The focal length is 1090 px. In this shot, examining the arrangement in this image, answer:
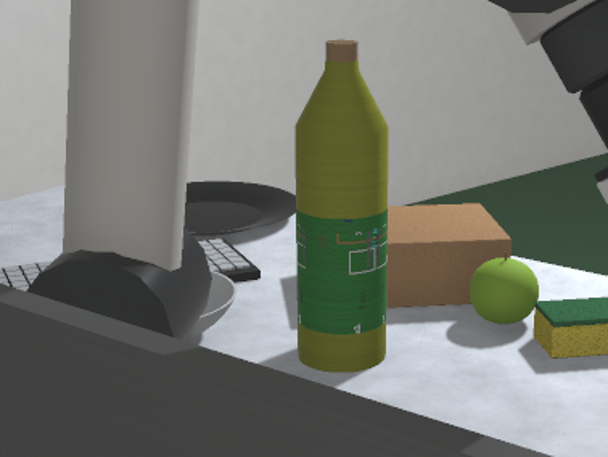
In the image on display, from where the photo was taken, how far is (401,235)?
3.982 feet

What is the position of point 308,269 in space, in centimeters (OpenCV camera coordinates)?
(0.4, 3.9, 103.5)

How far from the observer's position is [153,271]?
0.761 meters

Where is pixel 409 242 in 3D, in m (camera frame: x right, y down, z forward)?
(0.116, 0.015, 1.191)

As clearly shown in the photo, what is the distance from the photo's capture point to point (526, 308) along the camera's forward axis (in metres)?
1.132

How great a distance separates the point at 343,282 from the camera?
1.023 m

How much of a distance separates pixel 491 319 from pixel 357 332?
18.0cm

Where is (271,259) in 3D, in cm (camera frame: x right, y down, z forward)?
(-4.1, 3.9, 137.4)

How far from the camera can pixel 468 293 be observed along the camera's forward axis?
3.981 ft

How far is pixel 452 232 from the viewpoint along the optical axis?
1.223 m

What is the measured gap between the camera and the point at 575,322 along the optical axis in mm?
1061

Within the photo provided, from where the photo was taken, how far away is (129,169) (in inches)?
29.06

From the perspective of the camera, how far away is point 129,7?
0.705 meters
